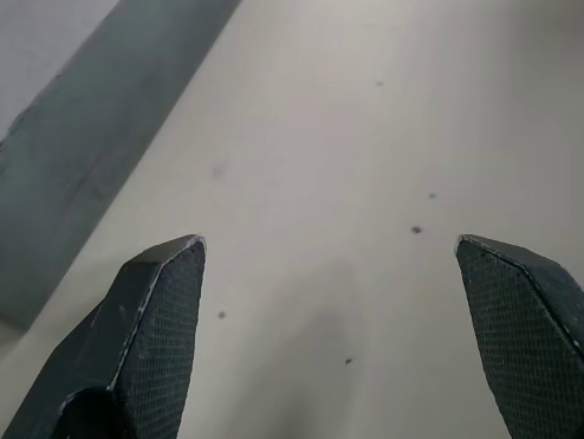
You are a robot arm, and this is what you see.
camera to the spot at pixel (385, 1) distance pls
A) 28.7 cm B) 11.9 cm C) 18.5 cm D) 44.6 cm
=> C
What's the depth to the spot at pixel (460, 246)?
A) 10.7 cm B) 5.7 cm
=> A
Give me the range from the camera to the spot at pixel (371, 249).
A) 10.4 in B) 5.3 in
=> B
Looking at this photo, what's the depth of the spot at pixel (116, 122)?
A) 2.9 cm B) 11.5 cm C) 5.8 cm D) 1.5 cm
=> B
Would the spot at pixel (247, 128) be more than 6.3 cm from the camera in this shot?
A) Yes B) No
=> A
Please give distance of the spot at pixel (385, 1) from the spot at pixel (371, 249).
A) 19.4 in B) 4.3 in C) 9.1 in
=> B
